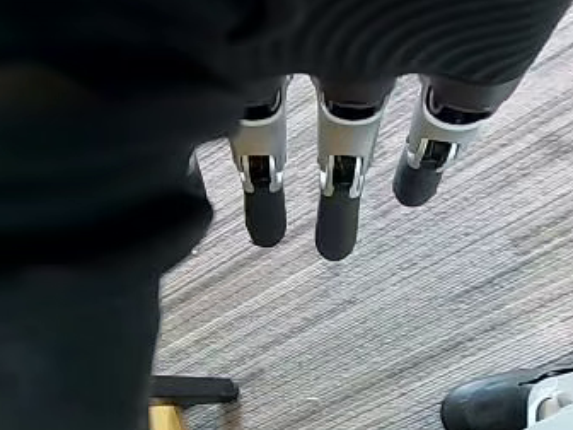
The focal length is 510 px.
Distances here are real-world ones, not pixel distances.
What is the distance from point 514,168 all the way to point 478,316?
15.8 cm

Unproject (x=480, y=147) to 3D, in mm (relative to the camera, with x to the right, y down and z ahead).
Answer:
(206, -72, 552)

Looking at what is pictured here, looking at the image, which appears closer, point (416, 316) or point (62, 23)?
point (62, 23)

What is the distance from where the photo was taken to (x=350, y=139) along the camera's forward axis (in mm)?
136

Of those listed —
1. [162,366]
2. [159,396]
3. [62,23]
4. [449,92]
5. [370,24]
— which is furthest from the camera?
[162,366]

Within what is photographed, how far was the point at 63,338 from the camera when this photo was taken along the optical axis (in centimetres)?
4.8

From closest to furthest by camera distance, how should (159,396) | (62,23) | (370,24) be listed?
1. (62,23)
2. (370,24)
3. (159,396)

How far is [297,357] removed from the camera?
57.2 cm

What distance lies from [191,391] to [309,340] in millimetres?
140

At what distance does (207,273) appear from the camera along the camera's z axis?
65.0cm

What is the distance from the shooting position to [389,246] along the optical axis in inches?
22.20

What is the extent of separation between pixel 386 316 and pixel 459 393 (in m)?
0.106

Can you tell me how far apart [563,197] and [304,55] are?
51.1cm

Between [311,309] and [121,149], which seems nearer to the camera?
[121,149]

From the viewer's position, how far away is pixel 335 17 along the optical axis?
2.59 inches

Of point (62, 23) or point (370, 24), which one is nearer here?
point (62, 23)

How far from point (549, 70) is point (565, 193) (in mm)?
135

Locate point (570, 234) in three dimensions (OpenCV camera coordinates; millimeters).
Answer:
(276, 19, 494)

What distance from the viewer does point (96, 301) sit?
0.049 metres

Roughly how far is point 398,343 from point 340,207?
0.403 m

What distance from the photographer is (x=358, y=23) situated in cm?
6.8

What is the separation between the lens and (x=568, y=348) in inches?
18.44

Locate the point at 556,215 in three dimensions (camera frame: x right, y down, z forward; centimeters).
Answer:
(26.7, 0.1, 50.4)
